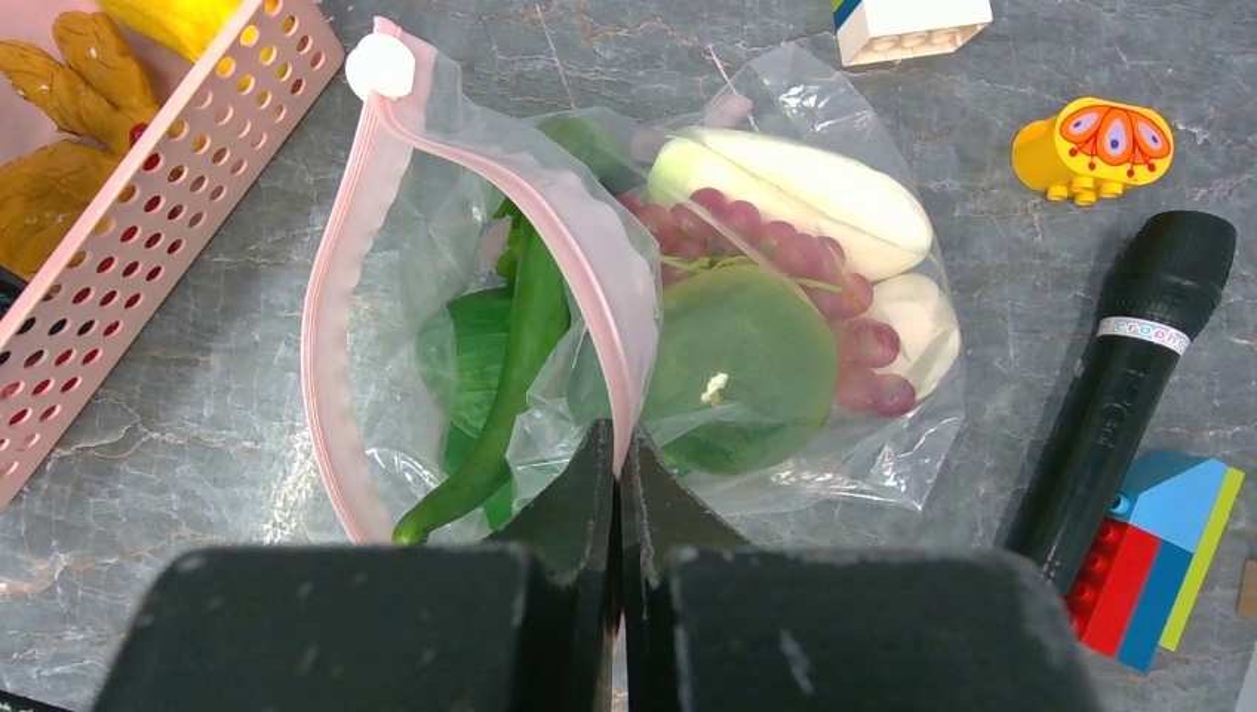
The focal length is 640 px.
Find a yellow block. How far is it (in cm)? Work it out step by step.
Position in the image: (1232, 481)
Endpoints: (1166, 647), (1237, 470)
Apparent size = √((1237 − 1166)² + (647 − 470)²) = 191 px
Real size ≈ 9.4 cm
Depth = focal length × real size / apparent size = 640 × 9.4 / 191 = 31.5 cm
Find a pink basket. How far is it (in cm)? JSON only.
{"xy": [237, 103], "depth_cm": 24.8}
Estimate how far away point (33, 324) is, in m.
0.227
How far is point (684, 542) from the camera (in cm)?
7.9
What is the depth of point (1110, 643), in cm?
30.9
